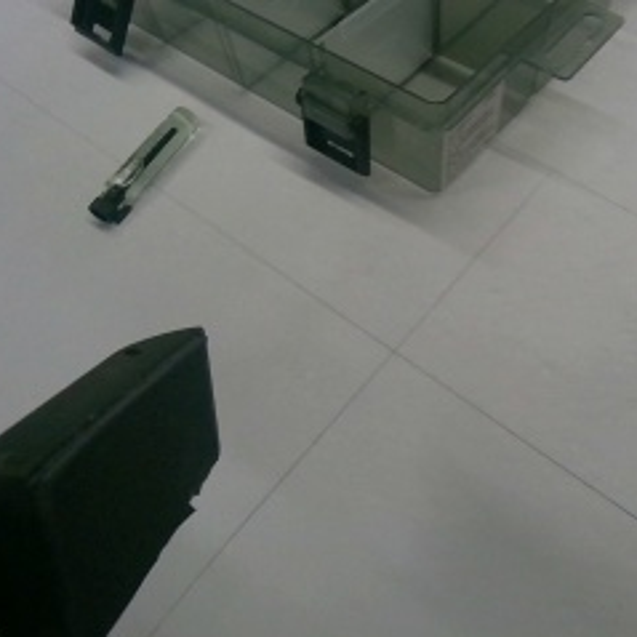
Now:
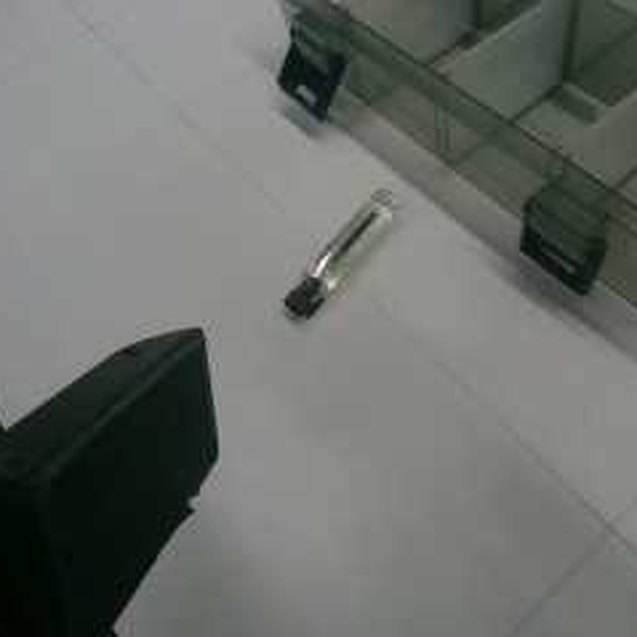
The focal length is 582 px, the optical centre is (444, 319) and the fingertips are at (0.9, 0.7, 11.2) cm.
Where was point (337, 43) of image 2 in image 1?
out of view
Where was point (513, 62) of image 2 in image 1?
out of view
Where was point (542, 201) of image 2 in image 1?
[309, 89]
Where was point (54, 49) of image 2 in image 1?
out of view
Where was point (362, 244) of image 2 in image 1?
[164, 157]
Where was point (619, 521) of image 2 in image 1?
[401, 345]
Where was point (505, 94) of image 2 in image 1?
[285, 16]
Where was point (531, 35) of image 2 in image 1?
out of view
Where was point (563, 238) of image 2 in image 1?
[332, 119]
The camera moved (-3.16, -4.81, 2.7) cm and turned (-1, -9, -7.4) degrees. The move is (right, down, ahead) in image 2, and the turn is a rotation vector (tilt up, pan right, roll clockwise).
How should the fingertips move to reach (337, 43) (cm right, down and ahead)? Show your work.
Match in image 1: out of view, so can't triangulate
Depth by eye ≈ 20.1 cm
Right of the camera = (x − centre x) × depth ÷ focal length = (337 − 444) × 20.1 ÷ 582 = -3.7 cm
Down from the camera = (y − centre y) × depth ÷ focal length = (43 − 319) × 20.1 ÷ 582 = -9.5 cm
Offset = (right, down, depth) − fingertips = (-3.7, -9.5, 20.1) − (0.9, 0.7, 11.2) = (-4.6, -10.2, 8.9) cm
Would the fingertips close on that exact spot? no
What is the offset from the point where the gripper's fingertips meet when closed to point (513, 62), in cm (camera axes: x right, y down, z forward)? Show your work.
Match in image 1: out of view, so can't triangulate
Depth by eye ≈ 19.7 cm
Right of the camera = (x − centre x) × depth ÷ focal length = (513 − 444) × 19.7 ÷ 582 = 2.3 cm
Down from the camera = (y − centre y) × depth ÷ focal length = (62 − 319) × 19.7 ÷ 582 = -8.7 cm
Offset = (right, down, depth) − fingertips = (2.3, -8.7, 19.7) − (0.9, 0.7, 11.2) = (1.4, -9.4, 8.5) cm
Would the fingertips close on that exact spot? no
